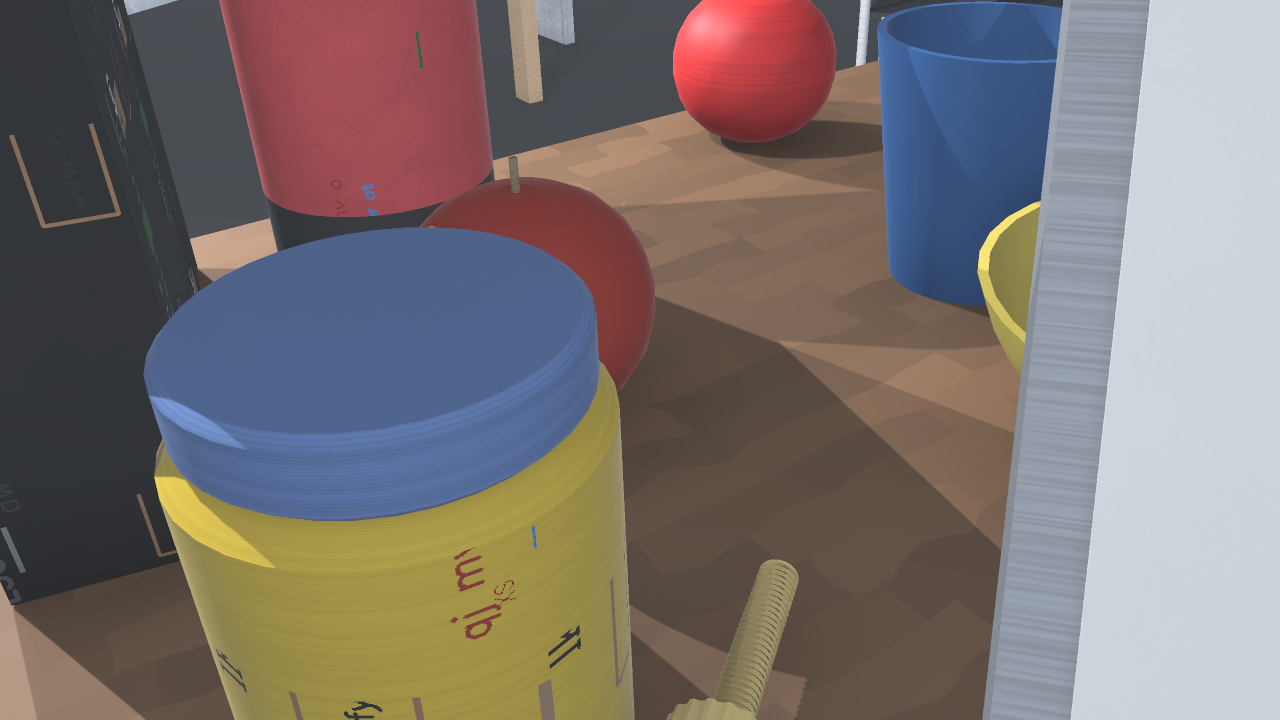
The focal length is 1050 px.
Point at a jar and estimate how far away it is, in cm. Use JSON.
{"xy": [399, 482], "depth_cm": 14.3}
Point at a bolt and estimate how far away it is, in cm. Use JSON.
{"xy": [749, 649], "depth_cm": 22.7}
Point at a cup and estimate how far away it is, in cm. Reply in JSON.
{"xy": [961, 133], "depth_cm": 34.9}
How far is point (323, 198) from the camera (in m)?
0.372
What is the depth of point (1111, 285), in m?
0.127
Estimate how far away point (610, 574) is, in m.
0.180
